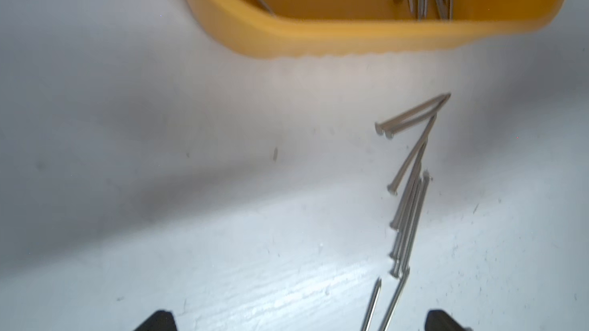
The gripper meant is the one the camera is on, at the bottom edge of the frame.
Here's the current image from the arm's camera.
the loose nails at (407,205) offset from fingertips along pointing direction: 11.3 centimeters
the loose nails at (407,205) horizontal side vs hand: Right
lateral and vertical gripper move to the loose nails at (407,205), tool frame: Right: 8.1 centimeters, then down: 3.0 centimeters
